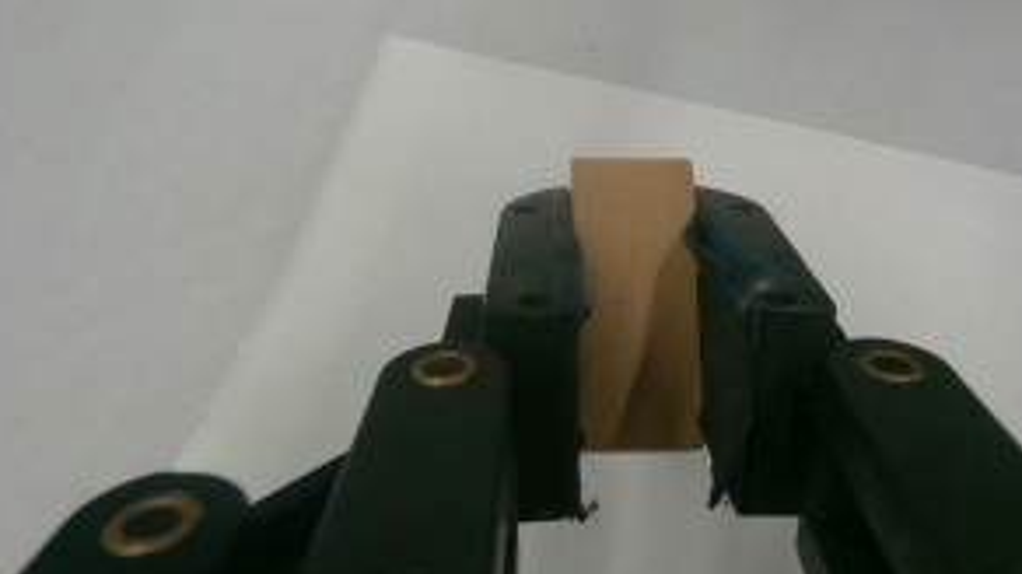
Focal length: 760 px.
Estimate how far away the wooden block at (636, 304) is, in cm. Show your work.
Real size ≈ 3.9 cm
Opposite edges: (632, 160), (642, 451)
Apparent size = √((642 − 632)² + (451 − 160)²) = 291 px
Depth = focal length × real size ÷ apparent size = 760 × 3.9 ÷ 291 = 10.2 cm
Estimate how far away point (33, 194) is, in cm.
15.8
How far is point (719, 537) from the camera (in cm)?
13.2
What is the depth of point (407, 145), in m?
0.157
